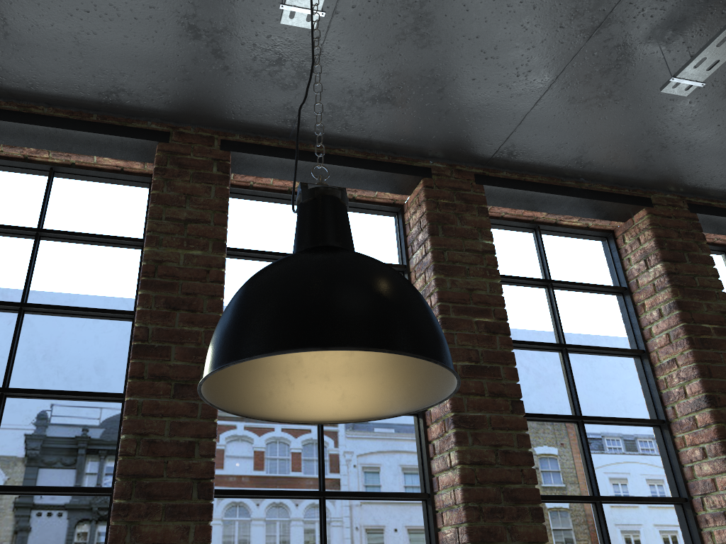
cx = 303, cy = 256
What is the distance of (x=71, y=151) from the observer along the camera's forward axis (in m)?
2.71

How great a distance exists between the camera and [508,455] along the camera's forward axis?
2.37m

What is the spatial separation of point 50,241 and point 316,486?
4.90 feet

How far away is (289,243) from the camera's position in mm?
2921

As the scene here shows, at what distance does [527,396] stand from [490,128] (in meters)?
1.22

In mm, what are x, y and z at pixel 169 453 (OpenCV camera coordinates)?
(-445, 660, 2083)

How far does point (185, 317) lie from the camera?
2319 millimetres

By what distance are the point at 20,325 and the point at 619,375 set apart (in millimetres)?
2707

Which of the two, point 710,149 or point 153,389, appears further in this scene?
point 710,149

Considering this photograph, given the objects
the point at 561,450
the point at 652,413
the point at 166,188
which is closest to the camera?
the point at 166,188

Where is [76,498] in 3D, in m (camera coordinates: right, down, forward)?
(-0.80, 0.86, 2.22)

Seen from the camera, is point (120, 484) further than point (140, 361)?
No

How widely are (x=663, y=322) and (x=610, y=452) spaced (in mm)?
684

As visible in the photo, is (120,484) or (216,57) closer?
(120,484)

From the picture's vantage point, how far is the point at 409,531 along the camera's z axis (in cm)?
243

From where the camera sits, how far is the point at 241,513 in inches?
91.3

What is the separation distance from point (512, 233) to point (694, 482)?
138 centimetres

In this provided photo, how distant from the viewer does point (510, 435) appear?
2407 mm

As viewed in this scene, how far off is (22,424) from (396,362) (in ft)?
5.04

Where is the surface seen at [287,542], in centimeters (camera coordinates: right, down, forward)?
(-6, 106, 231)

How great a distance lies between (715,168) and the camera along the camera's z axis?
3097 millimetres

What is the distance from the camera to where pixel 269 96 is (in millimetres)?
2597

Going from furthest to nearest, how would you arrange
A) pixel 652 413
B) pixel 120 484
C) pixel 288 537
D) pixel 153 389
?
1. pixel 652 413
2. pixel 288 537
3. pixel 153 389
4. pixel 120 484
